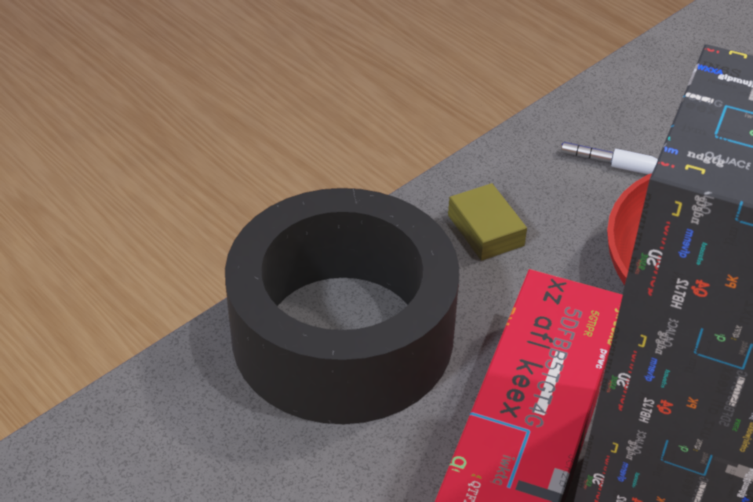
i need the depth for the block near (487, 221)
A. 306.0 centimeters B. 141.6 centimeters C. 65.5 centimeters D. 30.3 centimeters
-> C. 65.5 centimeters
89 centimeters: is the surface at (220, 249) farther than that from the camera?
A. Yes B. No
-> A. Yes
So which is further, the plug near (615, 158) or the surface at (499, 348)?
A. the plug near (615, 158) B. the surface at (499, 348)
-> A. the plug near (615, 158)
